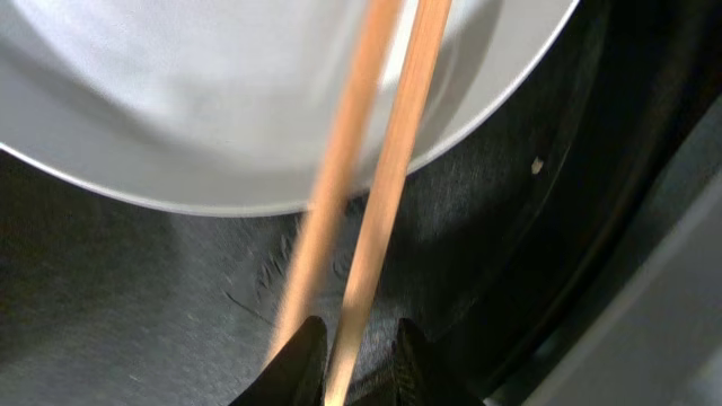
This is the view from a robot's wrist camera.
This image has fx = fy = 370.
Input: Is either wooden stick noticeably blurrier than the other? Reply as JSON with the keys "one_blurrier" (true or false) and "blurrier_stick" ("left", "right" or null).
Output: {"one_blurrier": true, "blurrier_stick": "left"}
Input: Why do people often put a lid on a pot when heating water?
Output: A lid keeps heat in, so the water boils sooner.
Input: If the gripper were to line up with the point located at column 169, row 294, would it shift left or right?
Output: left
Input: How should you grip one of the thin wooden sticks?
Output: Gently, pinching across its narrow width.
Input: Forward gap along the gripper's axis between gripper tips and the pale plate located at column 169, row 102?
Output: 4.4 cm
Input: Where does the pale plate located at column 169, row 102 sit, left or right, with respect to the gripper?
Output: left
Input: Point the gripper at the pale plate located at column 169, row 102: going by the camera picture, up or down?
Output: up
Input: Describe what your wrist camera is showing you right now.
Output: Two light wooden sticks, like chopsticks, run steeply across the view, passing over the rim of a smooth, pale round dish. The dish rests on a dark surface with some faint raised marks, and the dark tips of my gripper show at the bottom edge. A grey surface fills part of the right side.
